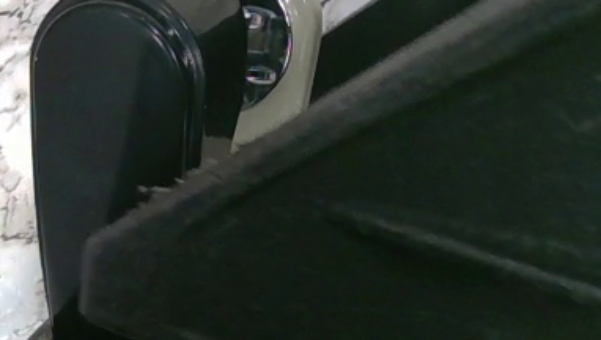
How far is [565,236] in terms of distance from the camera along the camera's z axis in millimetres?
71

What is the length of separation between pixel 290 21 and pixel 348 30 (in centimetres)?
2.3

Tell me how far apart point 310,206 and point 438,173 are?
0.043ft

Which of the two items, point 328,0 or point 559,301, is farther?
point 328,0

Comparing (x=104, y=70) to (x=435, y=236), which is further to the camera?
(x=104, y=70)

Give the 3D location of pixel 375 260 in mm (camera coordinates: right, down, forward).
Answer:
(8, 10, 75)

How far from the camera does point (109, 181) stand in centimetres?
10.1

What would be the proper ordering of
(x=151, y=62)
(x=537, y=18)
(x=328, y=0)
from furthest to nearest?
1. (x=328, y=0)
2. (x=151, y=62)
3. (x=537, y=18)

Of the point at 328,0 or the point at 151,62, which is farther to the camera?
the point at 328,0

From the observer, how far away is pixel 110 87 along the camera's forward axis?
97 mm

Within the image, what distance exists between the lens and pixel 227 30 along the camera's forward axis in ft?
0.352

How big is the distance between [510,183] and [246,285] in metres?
0.030

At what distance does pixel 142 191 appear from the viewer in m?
0.100

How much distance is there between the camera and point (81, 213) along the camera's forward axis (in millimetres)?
105

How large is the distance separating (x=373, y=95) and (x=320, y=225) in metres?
0.015

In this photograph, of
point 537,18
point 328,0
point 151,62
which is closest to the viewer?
point 537,18

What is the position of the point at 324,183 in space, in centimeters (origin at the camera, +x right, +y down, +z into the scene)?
(0.2, 0.2, 7.3)

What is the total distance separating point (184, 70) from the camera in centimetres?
9.5

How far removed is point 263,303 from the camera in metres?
0.079

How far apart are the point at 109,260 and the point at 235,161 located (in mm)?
21

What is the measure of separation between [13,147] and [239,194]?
0.125m

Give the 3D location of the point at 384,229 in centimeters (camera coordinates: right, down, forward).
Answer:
(0.8, 0.6, 7.3)

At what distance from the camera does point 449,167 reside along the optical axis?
0.070 meters
